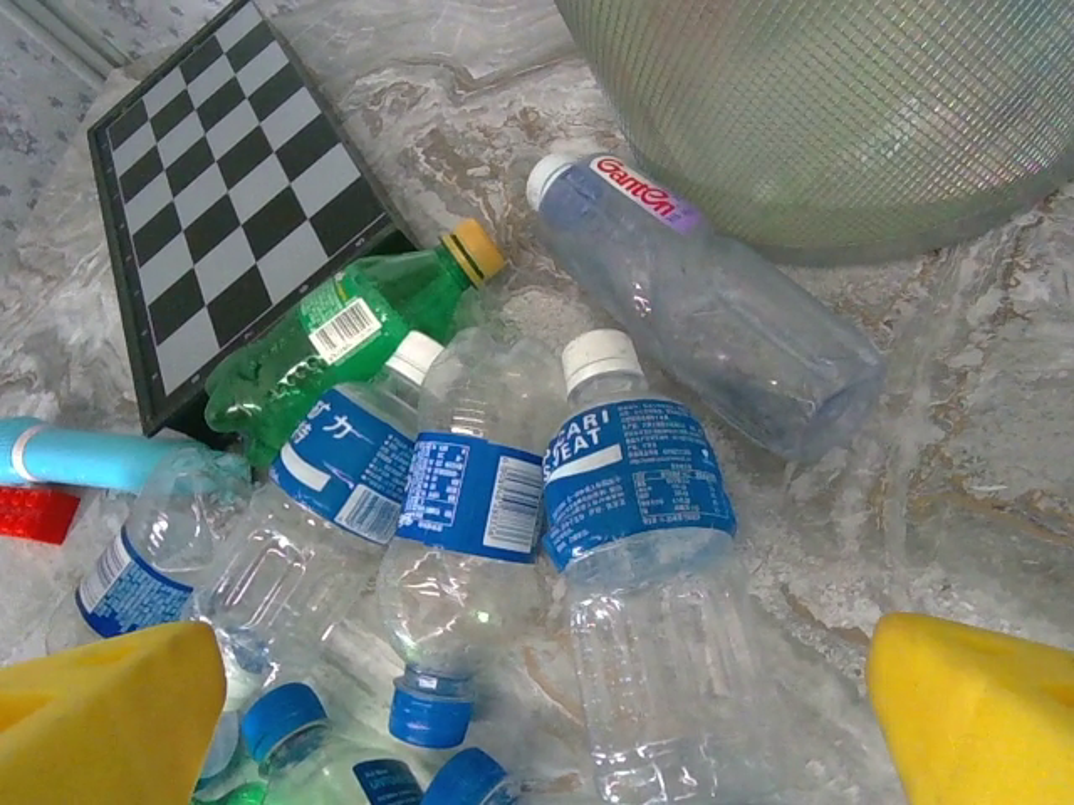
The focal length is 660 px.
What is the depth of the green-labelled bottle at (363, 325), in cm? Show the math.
Real span ≈ 16.0 cm
Endpoints: (215, 428), (489, 240)
Apparent span = √((489 − 215)² + (428 − 240)²) = 332 px
Depth = focal length × real span ÷ apparent span = 660 × 16.0 ÷ 332 = 31.8 cm
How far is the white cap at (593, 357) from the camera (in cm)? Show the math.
Real span ≈ 2.8 cm
Endpoints: (562, 365), (632, 348)
Apparent span = √((632 − 562)² + (365 − 348)²) = 72 px
Depth = focal length × real span ÷ apparent span = 660 × 2.8 ÷ 72 = 25.7 cm
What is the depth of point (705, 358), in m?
0.24
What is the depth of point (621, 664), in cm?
19.9
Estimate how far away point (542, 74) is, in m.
0.40
